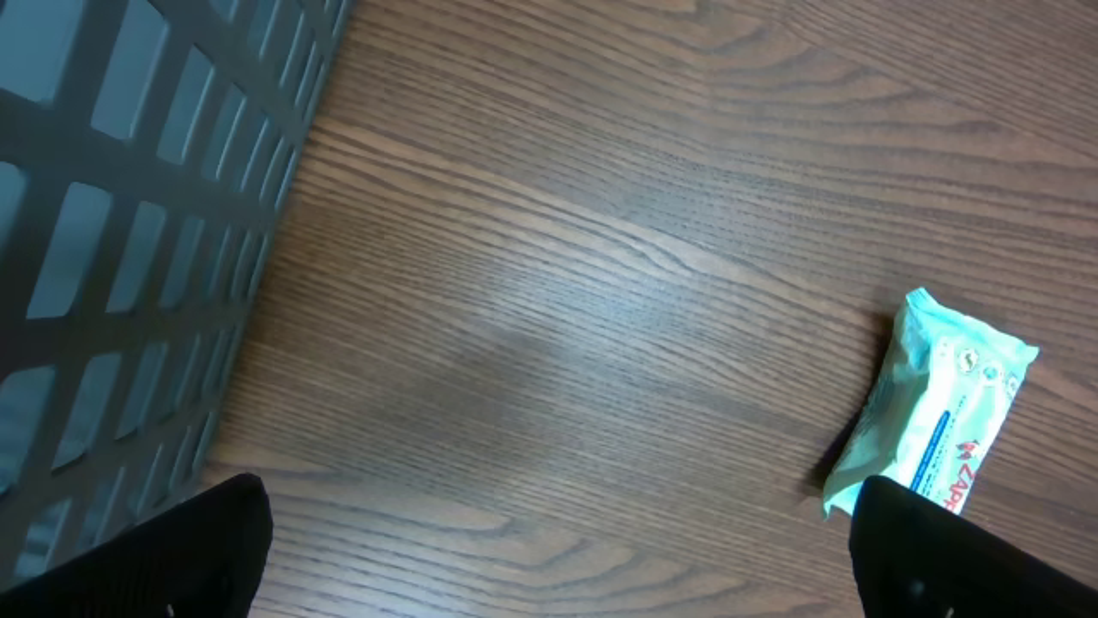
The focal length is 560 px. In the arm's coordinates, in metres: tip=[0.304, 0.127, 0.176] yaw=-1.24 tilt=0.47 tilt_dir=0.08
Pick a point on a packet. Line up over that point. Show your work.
Packet: at (951, 376)
Spot straight below the gripper: (504, 376)
Offset right in the picture ≈ 0.219 m
Offset up in the picture ≈ 0.002 m
Picture right, in the arm's axes = (cos(yaw), sin(yaw)) = (cos(-1.24), sin(-1.24)) = (0.325, -0.946)
Picture up, in the arm's axes = (-sin(yaw), cos(yaw)) = (0.946, 0.325)
Move = offset right · picture right + offset up · picture up = 0.219 · (0.325, -0.946) + 0.002 · (0.946, 0.325) = (0.073, -0.207) m
Target = tip + move = (0.304, 0.127) + (0.073, -0.207) = (0.377, -0.080) m
Length of the move = √(0.073² + (-0.207)²) = 0.219 m
Lined up to begin with (within 0.02 m)? 0.219 ≥ 0.02, so no
